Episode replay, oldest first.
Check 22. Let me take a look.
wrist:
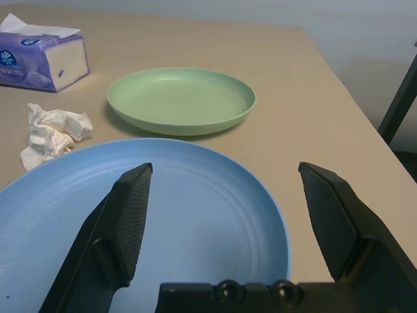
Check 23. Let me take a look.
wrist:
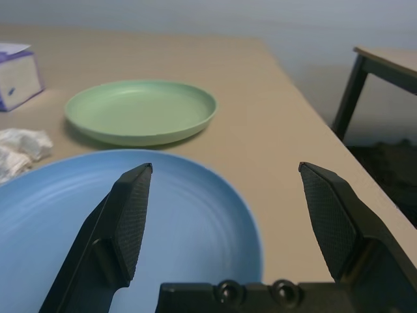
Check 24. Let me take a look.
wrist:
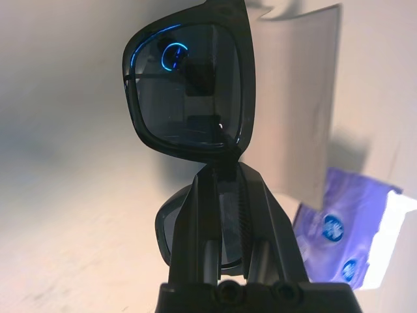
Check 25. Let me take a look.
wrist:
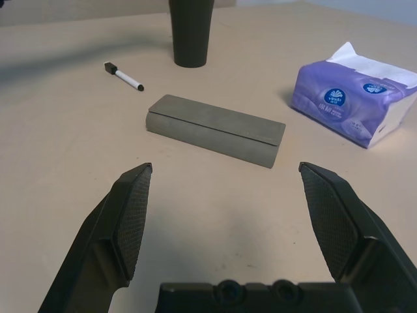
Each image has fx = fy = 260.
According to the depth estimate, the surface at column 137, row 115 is fourteen inches from the camera.
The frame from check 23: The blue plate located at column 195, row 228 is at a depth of eight inches.
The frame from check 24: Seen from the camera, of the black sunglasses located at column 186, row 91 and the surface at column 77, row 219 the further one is the surface at column 77, row 219.
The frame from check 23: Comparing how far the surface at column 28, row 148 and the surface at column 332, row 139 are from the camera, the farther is the surface at column 332, row 139.
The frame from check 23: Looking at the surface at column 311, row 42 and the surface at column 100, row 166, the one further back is the surface at column 311, row 42.
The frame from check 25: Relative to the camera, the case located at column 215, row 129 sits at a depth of eleven inches.
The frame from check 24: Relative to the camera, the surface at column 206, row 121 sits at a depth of five inches.
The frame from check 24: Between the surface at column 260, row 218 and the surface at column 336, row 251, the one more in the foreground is the surface at column 260, row 218.
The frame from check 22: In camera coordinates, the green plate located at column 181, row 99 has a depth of fifteen inches.
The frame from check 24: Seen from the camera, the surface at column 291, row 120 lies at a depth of nine inches.
